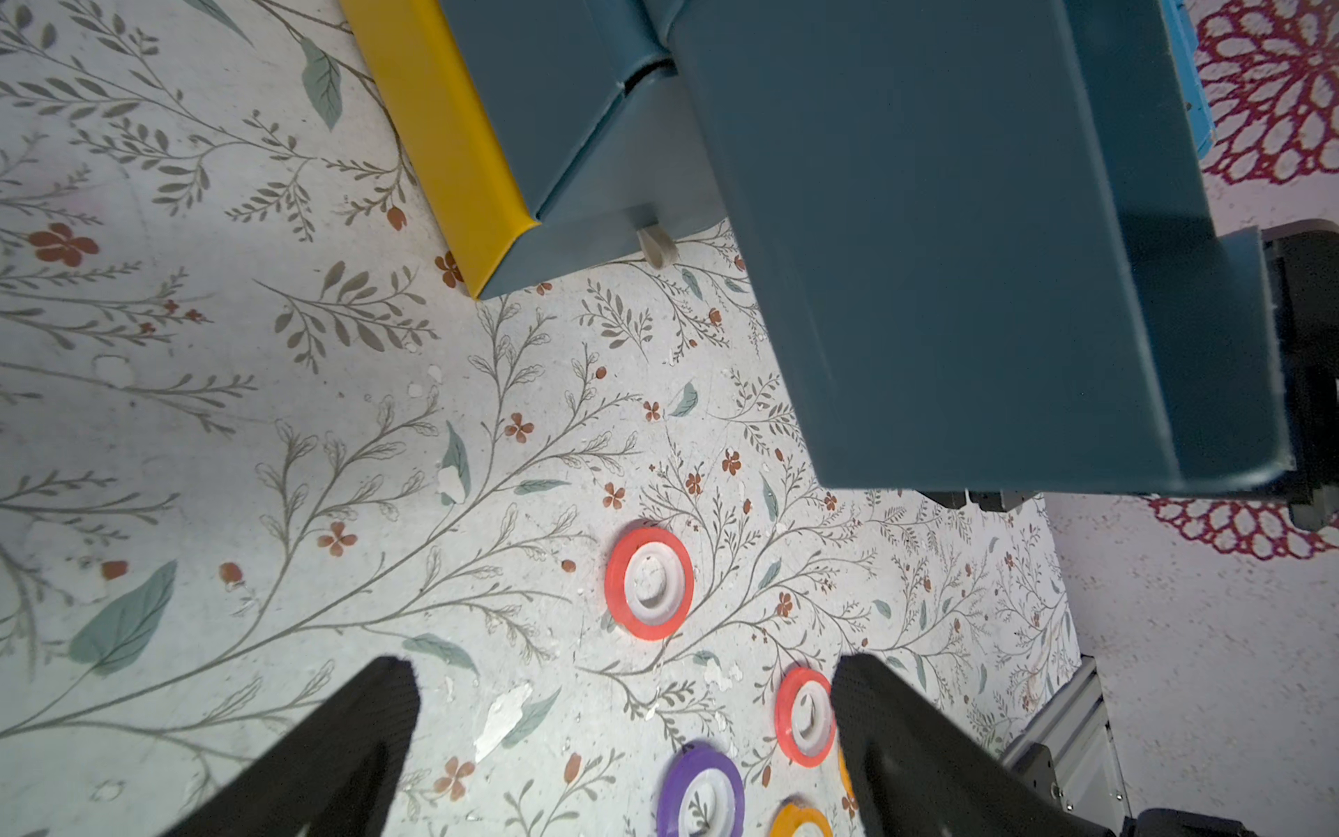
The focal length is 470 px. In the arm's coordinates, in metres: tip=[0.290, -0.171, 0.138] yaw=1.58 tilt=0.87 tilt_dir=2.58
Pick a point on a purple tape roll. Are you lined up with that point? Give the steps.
Purple tape roll: pixel (699, 759)
Spot straight below the gripper: (468, 600)
Gap right in the picture ~ 0.127 m
Gap up in the picture ~ -0.085 m
Picture right, in the arm's axes = (cos(yaw), sin(yaw)) = (cos(1.58), sin(1.58)) = (-0.009, 1.000)
Picture up, in the arm's axes = (-sin(yaw), cos(yaw)) = (-1.000, -0.009)
Move = gap right * picture right + gap up * picture up = 0.127 * (-0.009, 1.000) + (-0.085) * (-1.000, -0.009) = (0.084, 0.128) m
Goal = tip + move = (0.290, -0.171) + (0.084, 0.128) = (0.374, -0.043) m
Distance to move = sqrt(0.084**2 + 0.128**2) = 0.153 m
Lined up (within 0.02 m)? 0.153 >= 0.02, so no
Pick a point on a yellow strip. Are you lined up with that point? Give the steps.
Yellow strip: pixel (402, 33)
Spot straight below the gripper: (468, 600)
Gap right in the picture ~ -0.053 m
Gap up in the picture ~ 0.202 m
Picture right, in the arm's axes = (cos(yaw), sin(yaw)) = (cos(1.58), sin(1.58)) = (-0.009, 1.000)
Picture up, in the arm's axes = (-sin(yaw), cos(yaw)) = (-1.000, -0.009)
Move = gap right * picture right + gap up * picture up = -0.053 * (-0.009, 1.000) + 0.202 * (-1.000, -0.009) = (-0.202, -0.055) m
Goal = tip + move = (0.290, -0.171) + (-0.202, -0.055) = (0.088, -0.226) m
Distance to move = sqrt((-0.202)**2 + (-0.055)**2) = 0.209 m
Lined up (within 0.02 m)? 0.209 >= 0.02, so no
